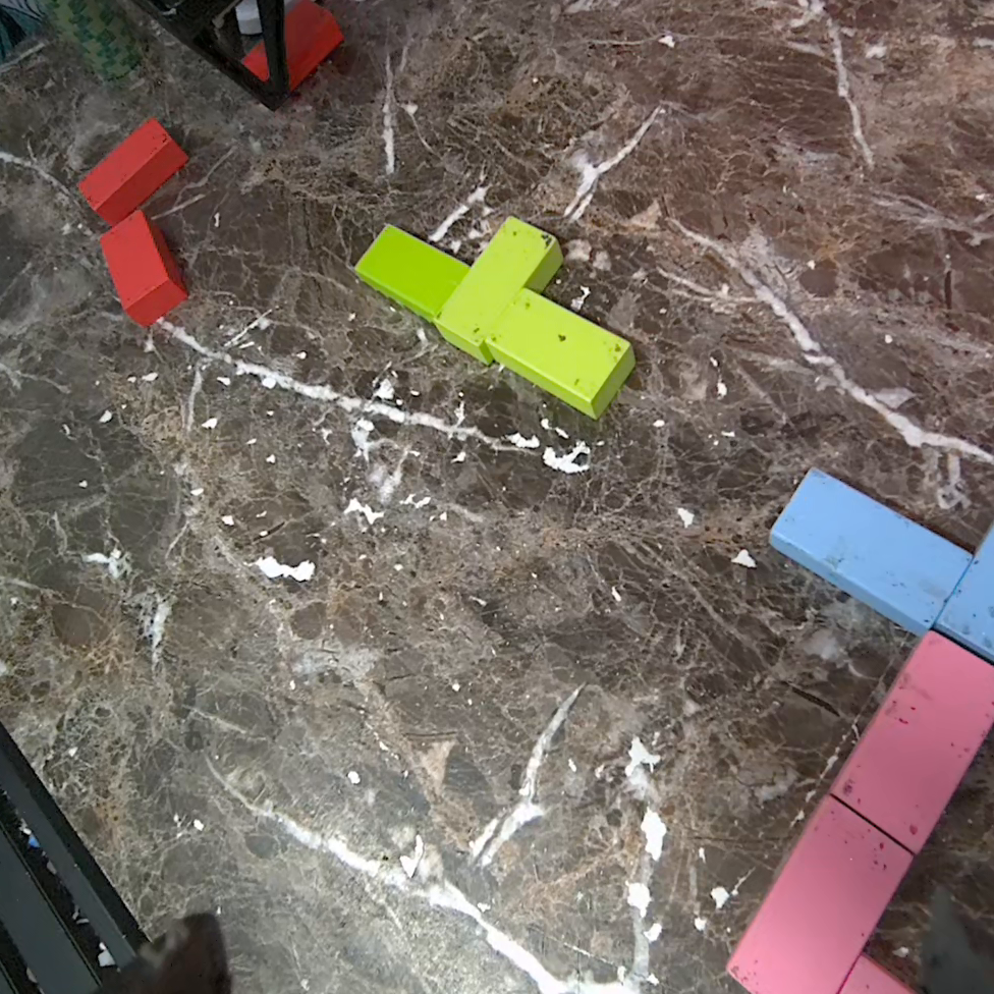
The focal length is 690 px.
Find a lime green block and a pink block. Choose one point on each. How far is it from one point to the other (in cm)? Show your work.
Lime green block: at (546, 344), depth ≈ 29.5 cm
Pink block: at (905, 769), depth ≈ 21.6 cm
Difference across the image ≈ 18.7 cm
Depth difference = 29.5 - 21.6 = 7.9 cm
Total distance = √(difference across the image² + depth difference²) = √(18.7² + 7.9²) = 20.3 cm
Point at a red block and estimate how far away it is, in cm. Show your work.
Pixel: (145, 162)
Edges: (94, 208), (170, 138)
Size in pixels = √((170 - 94)² + (208 - 138)²) = 103 px
True size ≈ 5.9 cm
Distance = focal length · true size / size in pixels = 690 · 5.9 / 103 = 39.5 cm
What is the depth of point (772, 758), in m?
0.240
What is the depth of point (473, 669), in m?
0.276
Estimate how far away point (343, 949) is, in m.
0.256
